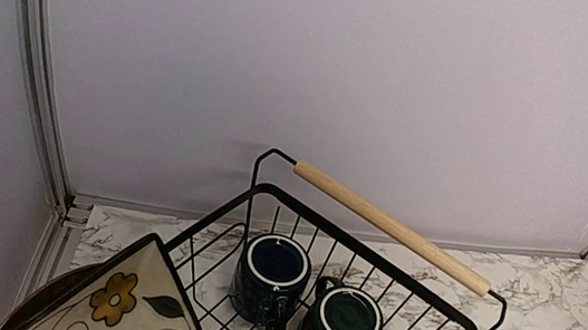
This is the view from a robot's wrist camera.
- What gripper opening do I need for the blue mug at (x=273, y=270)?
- Looks like 0.077 m.
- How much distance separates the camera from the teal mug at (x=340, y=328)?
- The camera is 0.371 m from the teal mug at (x=340, y=328).
